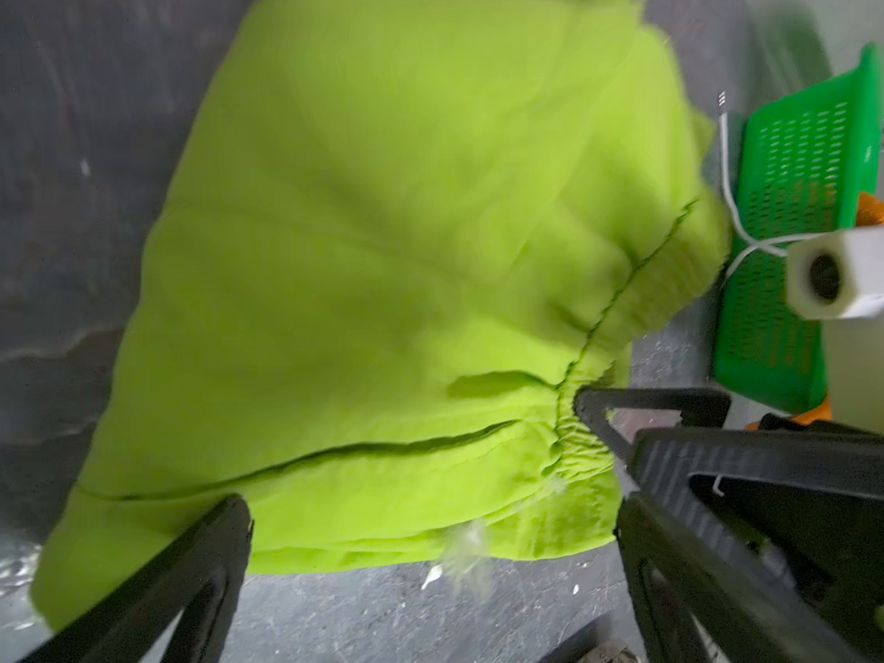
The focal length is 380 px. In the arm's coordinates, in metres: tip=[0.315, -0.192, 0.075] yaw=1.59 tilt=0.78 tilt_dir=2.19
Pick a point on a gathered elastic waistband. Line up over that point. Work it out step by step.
Gathered elastic waistband: at (651, 292)
Spot straight below the gripper: (362, 474)
Error right in the image: about 0.154 m
Error up in the image: about 0.054 m
Image right, in the arm's axes = (cos(yaw), sin(yaw)) = (cos(1.59), sin(1.59)) = (-0.019, 1.000)
Image up, in the arm's axes = (-sin(yaw), cos(yaw)) = (-1.000, -0.019)
Move = error right * image right + error up * image up = 0.154 * (-0.019, 1.000) + 0.054 * (-1.000, -0.019) = (-0.057, 0.153) m
Target = tip + move = (0.315, -0.192) + (-0.057, 0.153) = (0.258, -0.039) m
Distance to move = sqrt((-0.057)^2 + 0.153^2) = 0.163 m
Lined up before moving (within 0.02 m)? 0.163 >= 0.02, so no
